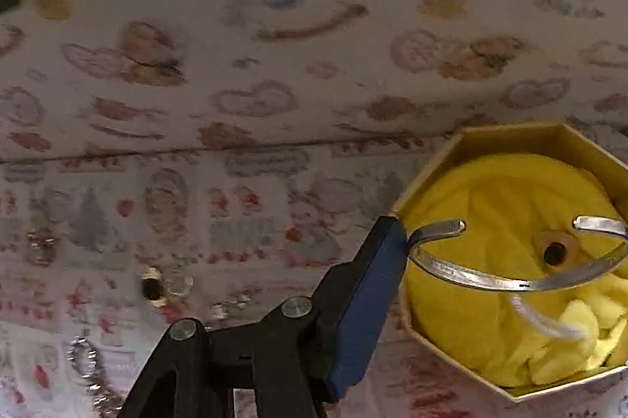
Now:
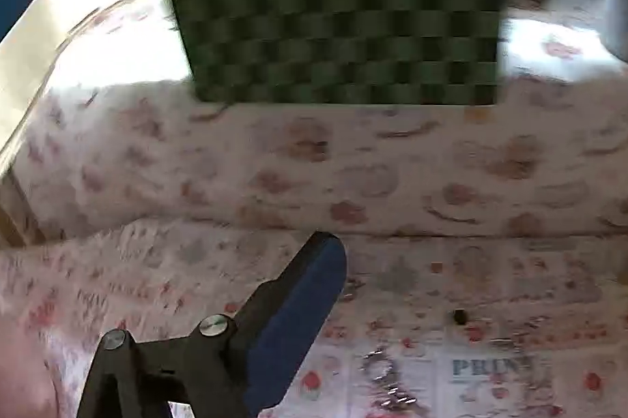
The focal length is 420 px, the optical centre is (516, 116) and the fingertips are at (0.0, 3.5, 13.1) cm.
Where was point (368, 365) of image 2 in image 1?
[77, 356]
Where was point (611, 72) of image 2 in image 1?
out of view
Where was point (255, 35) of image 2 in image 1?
out of view
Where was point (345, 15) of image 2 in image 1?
out of view
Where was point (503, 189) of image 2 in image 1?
[157, 101]
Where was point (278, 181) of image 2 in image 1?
out of view
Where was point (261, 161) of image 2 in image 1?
out of view
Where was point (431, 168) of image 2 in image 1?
[40, 82]
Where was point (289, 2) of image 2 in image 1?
out of view
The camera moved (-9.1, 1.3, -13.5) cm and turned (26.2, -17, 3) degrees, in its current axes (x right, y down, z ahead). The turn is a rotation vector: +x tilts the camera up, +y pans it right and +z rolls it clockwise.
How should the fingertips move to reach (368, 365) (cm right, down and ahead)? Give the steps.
Same point in image 1: (77, 356)
Lens distortion: too large to triangulate
Depth ≈ 21.7 cm
Right of the camera ≈ -9.2 cm
Down from the camera ≈ 15.5 cm
Offset = (right, down, depth) − fingertips = (-9.2, 15.5, 21.7) − (0.0, 3.5, 13.1) = (-9.2, 12.0, 8.6) cm
Would closing now pinch that exact spot? no
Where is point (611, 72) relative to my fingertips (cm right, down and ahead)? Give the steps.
Same point in image 1: out of view, so can't triangulate
Depth ≈ 24.6 cm
Right of the camera = (x − centre x) × depth / focal length = (611 − 516) × 24.6 / 420 = 5.6 cm
Down from the camera = (y − centre y) × depth / focal length = (72 − 116) × 24.6 / 420 = -2.6 cm
Offset = (right, down, depth) − fingertips = (5.6, -2.6, 24.6) − (0.0, 3.5, 13.1) = (5.6, -6.1, 11.5) cm
Would closing now pinch that exact spot? no
